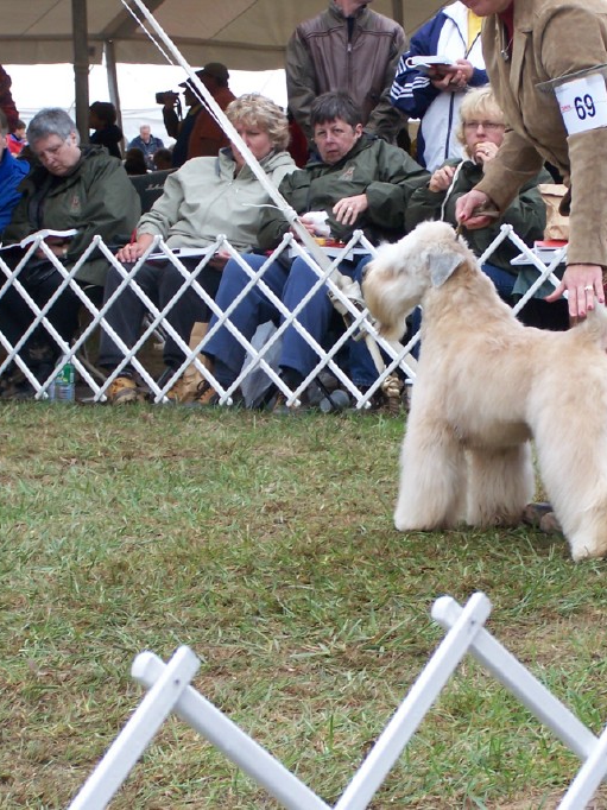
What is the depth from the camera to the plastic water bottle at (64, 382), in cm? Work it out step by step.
Opposite edges: (65, 362), (64, 402)
True span across the line of sight: about 21.2 cm
Span in pixels = sqrt((65 - 64)^2 + (402 - 362)^2) = 40 px
Focal length: about 1330 px
Depth = focal length * true span / span in pixels = 1330 * 21.2 / 40 = 704.9 cm
